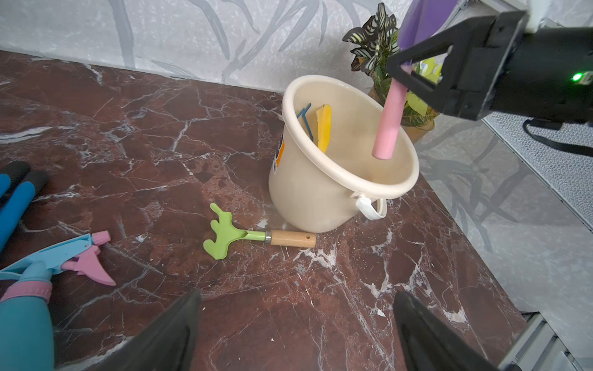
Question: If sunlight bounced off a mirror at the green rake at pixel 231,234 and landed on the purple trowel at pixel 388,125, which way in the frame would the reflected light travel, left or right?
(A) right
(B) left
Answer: (A)

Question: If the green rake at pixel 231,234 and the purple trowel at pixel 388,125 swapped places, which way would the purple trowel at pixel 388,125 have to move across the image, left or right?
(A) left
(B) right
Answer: (A)

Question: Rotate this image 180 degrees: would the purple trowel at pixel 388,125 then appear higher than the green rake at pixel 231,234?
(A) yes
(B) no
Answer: (B)

